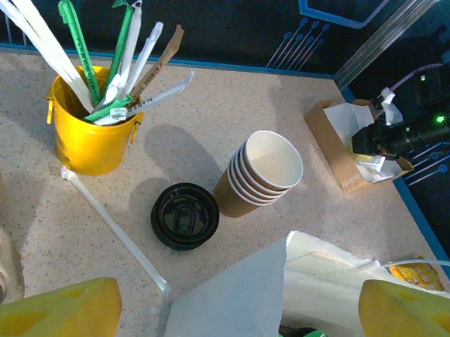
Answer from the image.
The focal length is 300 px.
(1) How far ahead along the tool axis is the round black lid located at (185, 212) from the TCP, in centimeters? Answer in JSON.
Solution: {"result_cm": 29.4}
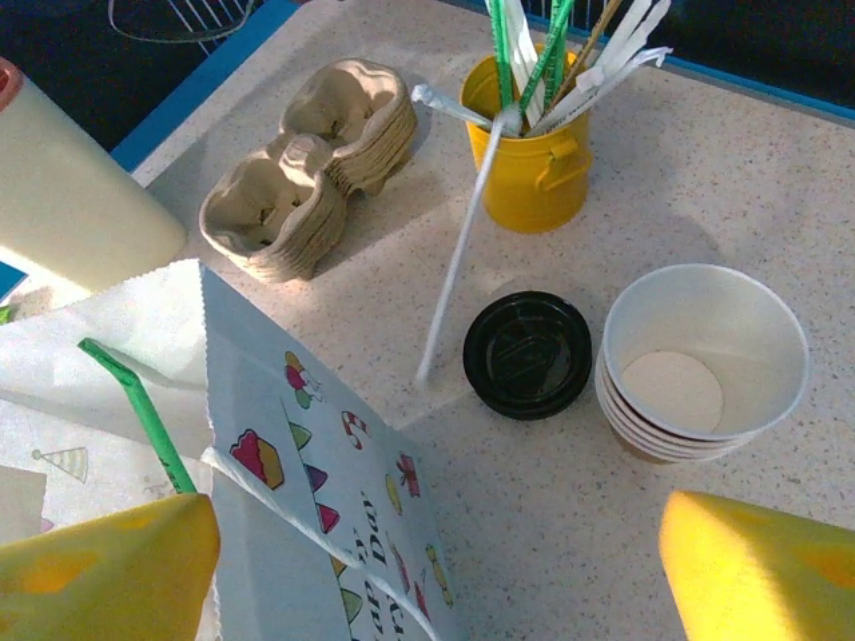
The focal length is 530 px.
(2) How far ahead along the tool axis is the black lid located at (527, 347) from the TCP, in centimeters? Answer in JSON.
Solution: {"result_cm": 26.8}
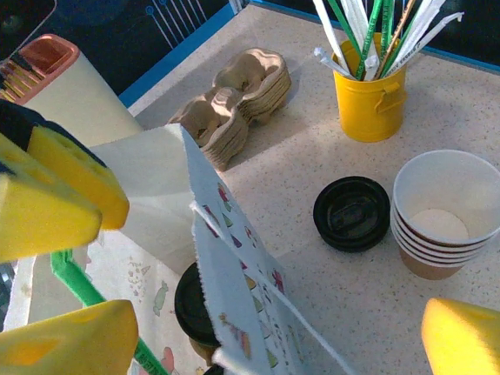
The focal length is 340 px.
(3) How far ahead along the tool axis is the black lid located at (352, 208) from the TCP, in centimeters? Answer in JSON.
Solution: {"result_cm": 29.6}
